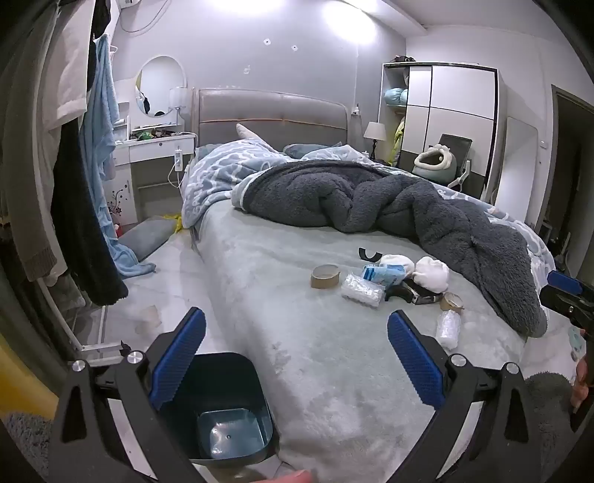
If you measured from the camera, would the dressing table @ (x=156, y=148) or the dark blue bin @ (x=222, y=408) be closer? dark blue bin
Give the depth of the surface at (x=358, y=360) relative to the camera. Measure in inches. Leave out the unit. 9.7
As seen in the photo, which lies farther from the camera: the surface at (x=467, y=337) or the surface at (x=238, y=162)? surface at (x=238, y=162)
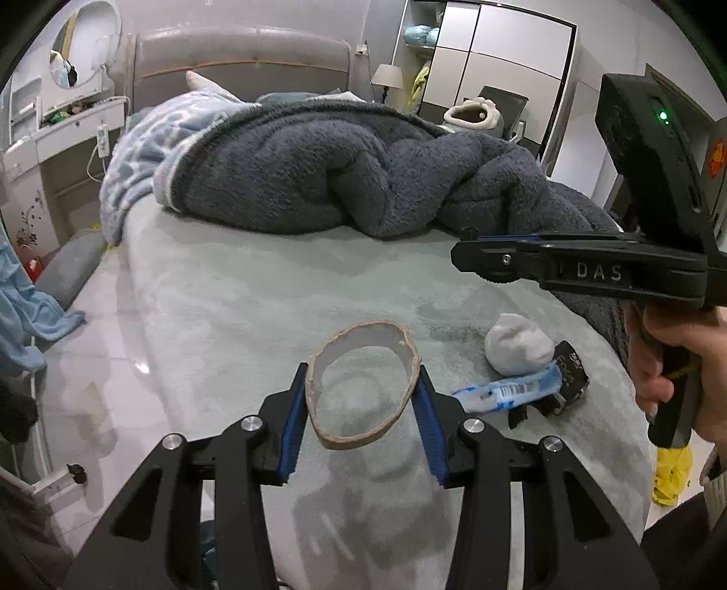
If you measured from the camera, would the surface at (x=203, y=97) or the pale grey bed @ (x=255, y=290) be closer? pale grey bed @ (x=255, y=290)
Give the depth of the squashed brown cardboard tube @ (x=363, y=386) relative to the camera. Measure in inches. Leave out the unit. 7.6
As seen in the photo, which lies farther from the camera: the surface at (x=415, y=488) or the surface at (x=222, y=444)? surface at (x=415, y=488)
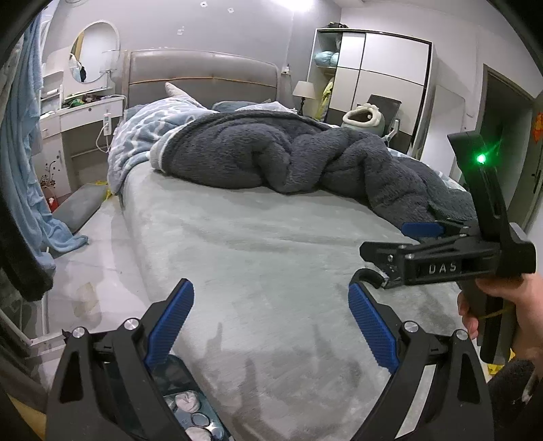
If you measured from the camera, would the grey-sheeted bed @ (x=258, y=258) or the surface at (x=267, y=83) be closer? grey-sheeted bed @ (x=258, y=258)
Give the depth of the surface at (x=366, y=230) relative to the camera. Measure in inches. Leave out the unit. 14.7
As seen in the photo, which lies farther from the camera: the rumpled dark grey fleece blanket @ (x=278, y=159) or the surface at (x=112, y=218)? surface at (x=112, y=218)
